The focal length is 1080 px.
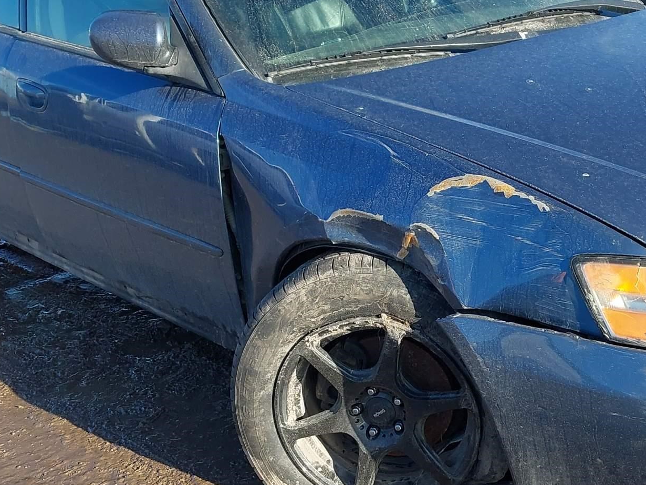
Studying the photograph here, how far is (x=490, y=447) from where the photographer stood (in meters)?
2.47

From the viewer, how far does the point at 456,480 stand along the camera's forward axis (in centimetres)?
256

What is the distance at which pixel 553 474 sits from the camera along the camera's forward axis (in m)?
2.29

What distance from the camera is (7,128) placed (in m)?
3.90

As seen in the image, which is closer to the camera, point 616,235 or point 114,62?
point 616,235

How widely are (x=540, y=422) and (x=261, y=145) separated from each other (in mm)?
1032

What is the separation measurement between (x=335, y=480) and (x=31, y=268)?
9.14ft

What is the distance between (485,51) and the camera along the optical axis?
300cm

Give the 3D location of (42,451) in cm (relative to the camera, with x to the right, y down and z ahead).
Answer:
(-86, 65, 348)

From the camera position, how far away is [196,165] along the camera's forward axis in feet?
9.85

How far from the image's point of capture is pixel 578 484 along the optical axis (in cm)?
226

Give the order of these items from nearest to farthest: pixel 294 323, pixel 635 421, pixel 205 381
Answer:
pixel 635 421 < pixel 294 323 < pixel 205 381

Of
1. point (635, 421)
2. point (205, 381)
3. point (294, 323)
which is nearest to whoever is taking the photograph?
point (635, 421)

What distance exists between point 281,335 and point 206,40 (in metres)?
0.87

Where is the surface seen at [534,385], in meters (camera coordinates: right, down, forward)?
(0.44, 0.30, 2.23)

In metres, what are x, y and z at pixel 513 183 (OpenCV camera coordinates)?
(0.41, -0.13, 2.33)

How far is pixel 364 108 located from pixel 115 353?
1.81 m

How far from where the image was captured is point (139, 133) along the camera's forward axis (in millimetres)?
3191

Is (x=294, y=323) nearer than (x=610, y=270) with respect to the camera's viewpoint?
No

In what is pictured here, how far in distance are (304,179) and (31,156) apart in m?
1.47

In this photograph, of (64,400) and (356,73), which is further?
(64,400)

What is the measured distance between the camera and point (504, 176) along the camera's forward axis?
92.5 inches

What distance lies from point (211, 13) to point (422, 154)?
89 centimetres
